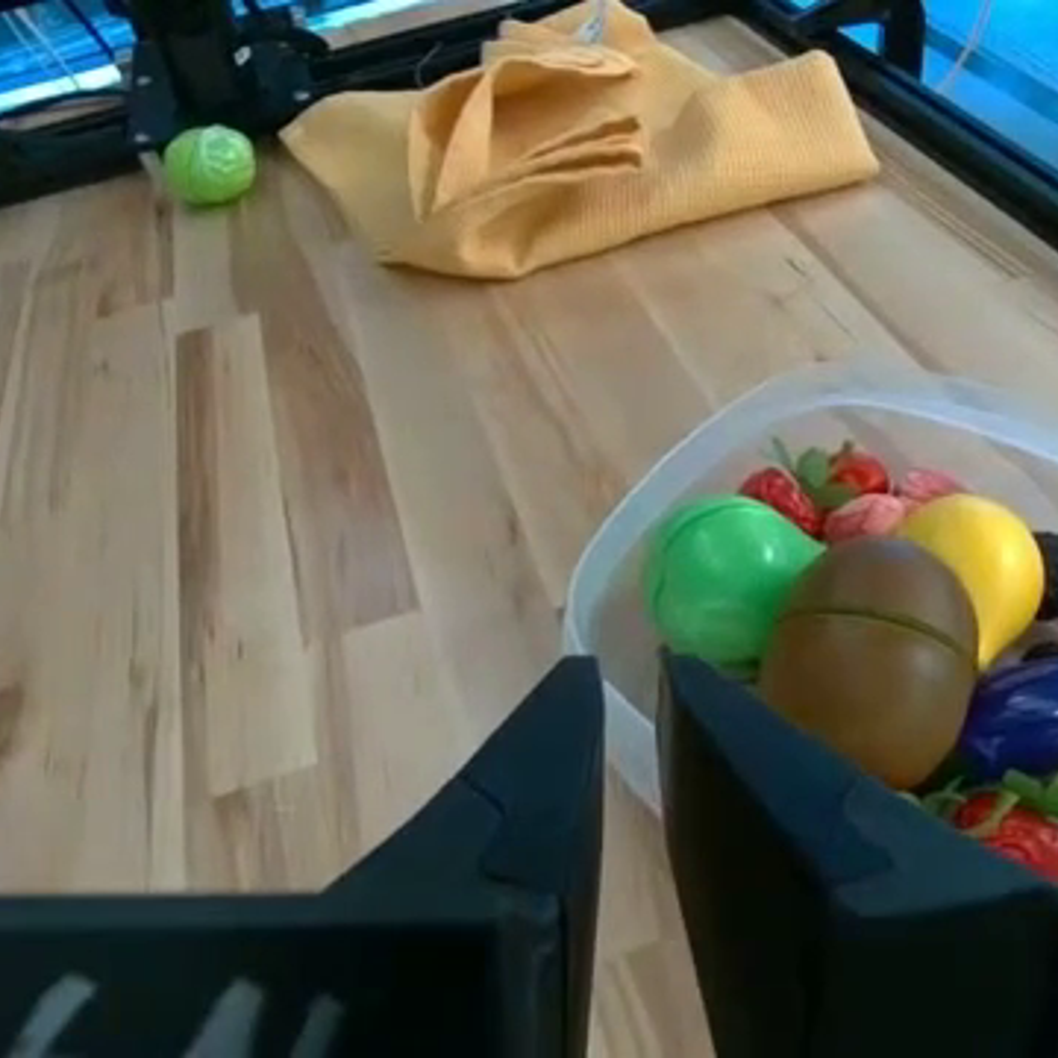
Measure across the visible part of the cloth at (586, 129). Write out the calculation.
True size ≈ 27.9 cm
Edges: (336, 199), (829, 62)
Size in pixels = √((829 - 336)² + (199 - 62)²) = 512 px
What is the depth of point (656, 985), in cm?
24.7
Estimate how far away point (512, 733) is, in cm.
8.5
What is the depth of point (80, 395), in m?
0.472
